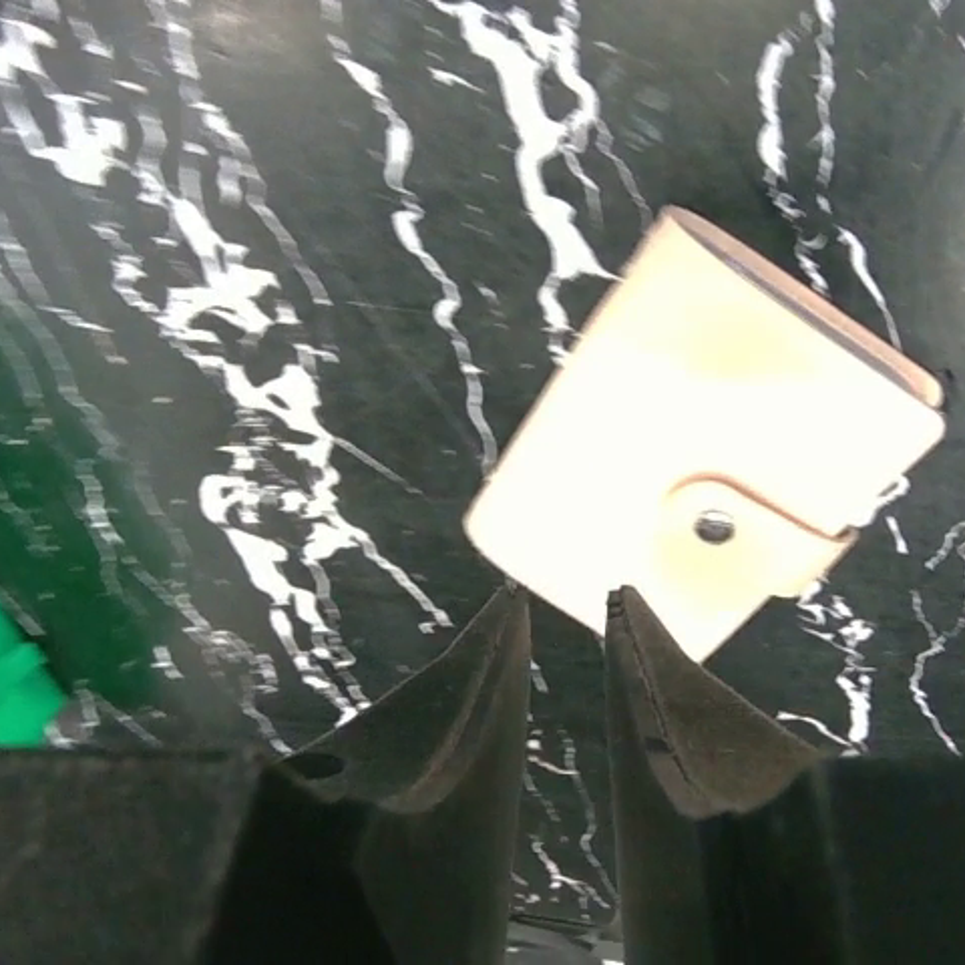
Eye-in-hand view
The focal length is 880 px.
To line up with the tan card holder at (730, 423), the gripper must shift right.
Along where the gripper points, the separation between its tips and the tan card holder is 0.058 m.
